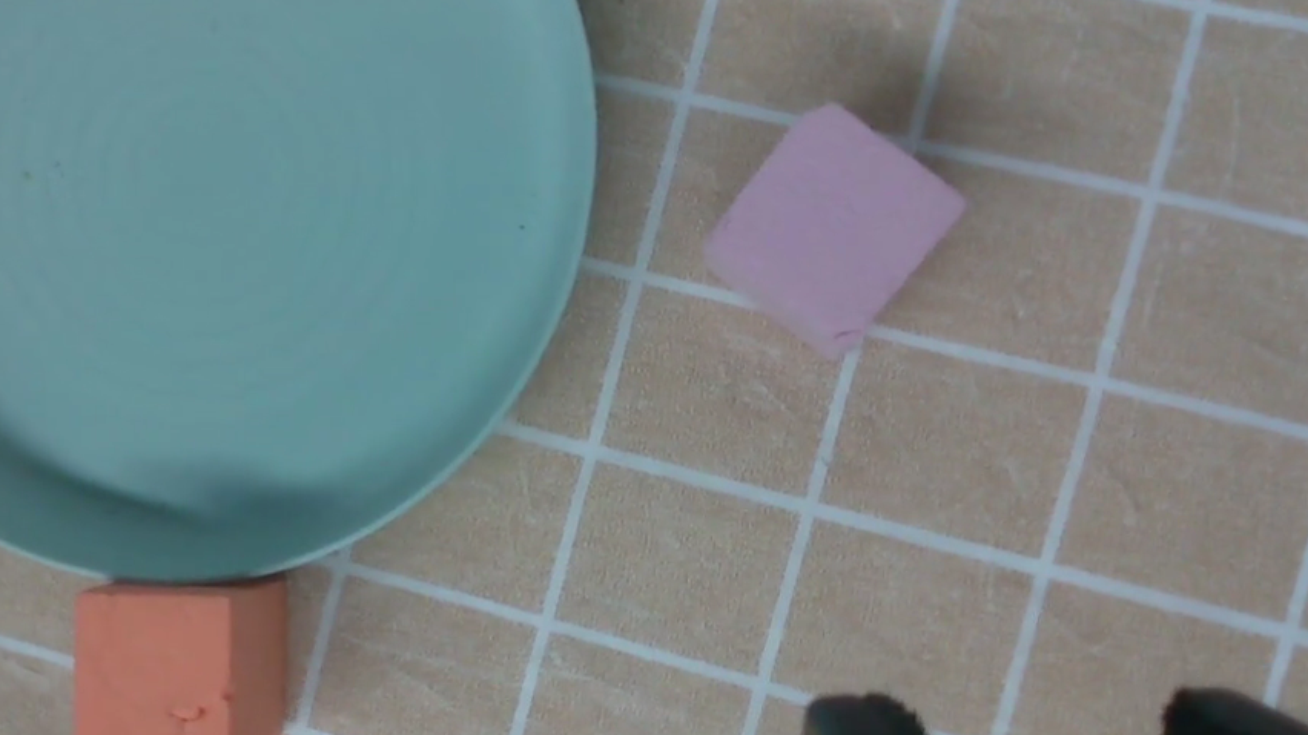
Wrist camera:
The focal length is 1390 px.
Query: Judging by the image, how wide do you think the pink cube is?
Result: roughly 3.4 cm
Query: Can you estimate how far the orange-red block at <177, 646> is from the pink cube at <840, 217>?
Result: roughly 15.7 cm
